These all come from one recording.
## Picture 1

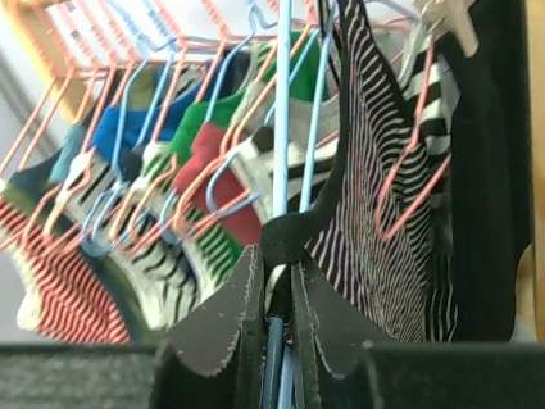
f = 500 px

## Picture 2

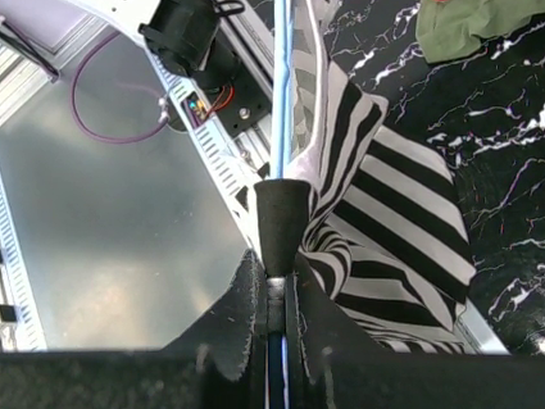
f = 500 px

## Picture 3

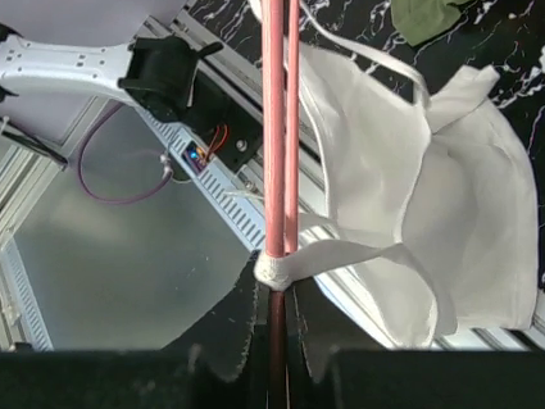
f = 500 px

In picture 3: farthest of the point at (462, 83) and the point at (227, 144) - the point at (227, 144)
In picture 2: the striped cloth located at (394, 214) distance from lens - 524 mm
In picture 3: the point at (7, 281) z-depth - 888 mm
